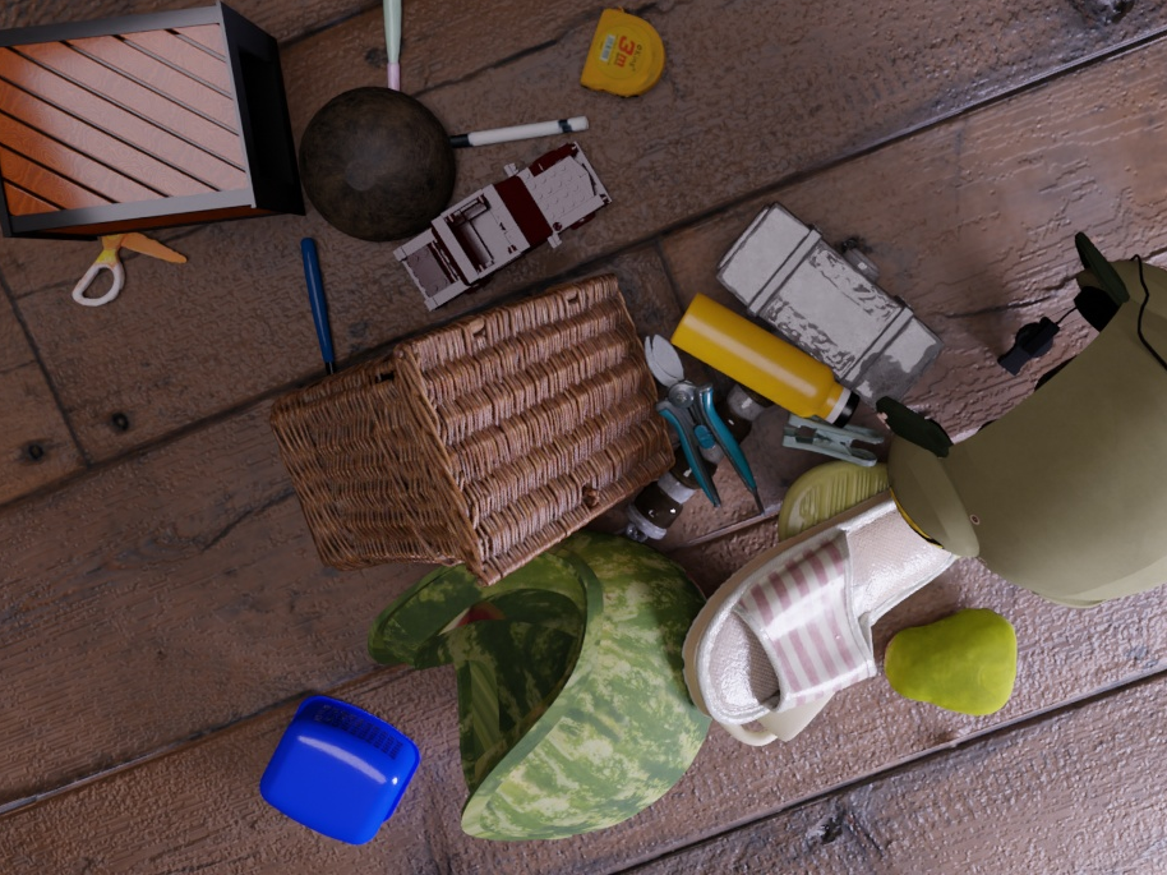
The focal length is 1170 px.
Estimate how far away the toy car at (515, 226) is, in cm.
92.2
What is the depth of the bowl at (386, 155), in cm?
90.8
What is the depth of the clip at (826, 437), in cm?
89.4
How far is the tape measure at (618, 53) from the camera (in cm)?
91.8
